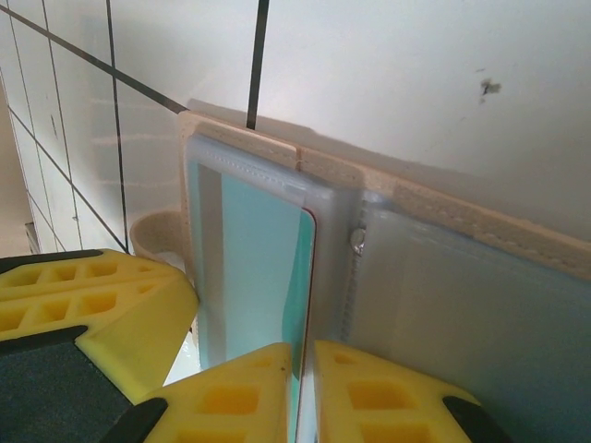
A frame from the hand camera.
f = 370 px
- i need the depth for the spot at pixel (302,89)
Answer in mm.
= 85
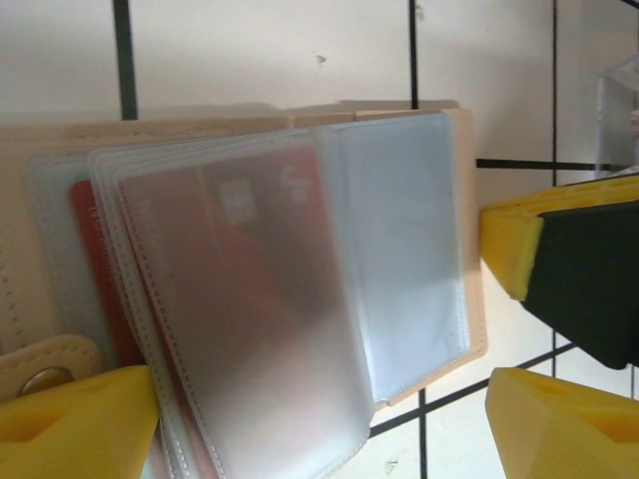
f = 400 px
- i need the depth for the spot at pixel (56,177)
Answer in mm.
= 90
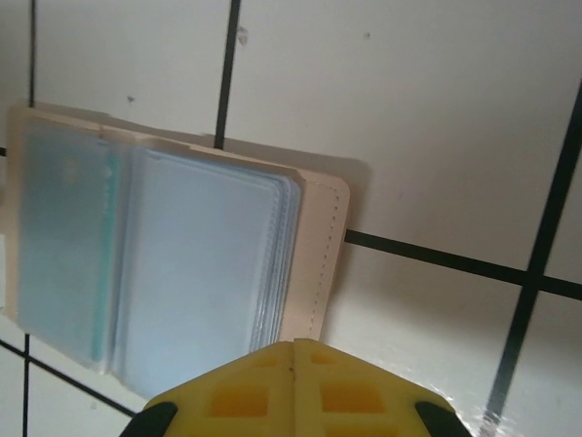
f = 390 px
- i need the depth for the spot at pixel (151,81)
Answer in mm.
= 139
